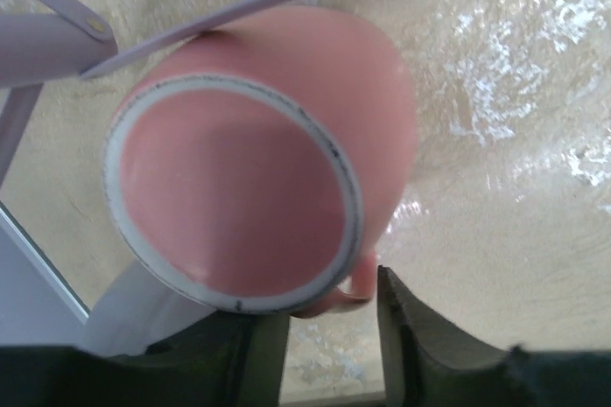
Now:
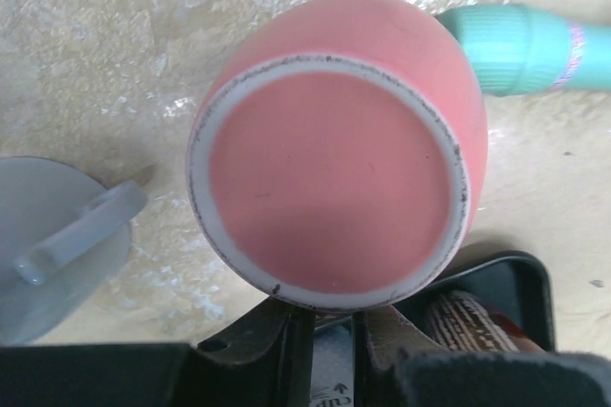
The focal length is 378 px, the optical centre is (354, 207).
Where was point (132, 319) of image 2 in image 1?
hidden
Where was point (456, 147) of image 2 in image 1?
moved
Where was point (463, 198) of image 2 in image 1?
moved
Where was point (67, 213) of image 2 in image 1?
hidden
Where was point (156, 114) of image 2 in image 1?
hidden
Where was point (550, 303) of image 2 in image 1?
out of view
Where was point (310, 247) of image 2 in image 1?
moved
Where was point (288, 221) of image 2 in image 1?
moved
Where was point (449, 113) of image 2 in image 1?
moved
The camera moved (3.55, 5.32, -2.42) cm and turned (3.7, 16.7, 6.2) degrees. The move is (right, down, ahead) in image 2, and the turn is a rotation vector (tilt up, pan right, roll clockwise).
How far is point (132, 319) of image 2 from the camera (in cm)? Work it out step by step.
In image 1: hidden, so can't triangulate
Depth ≈ 24.2 cm
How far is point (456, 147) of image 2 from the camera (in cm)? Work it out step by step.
In image 1: it moved, so can't triangulate
Depth ≈ 6.7 cm
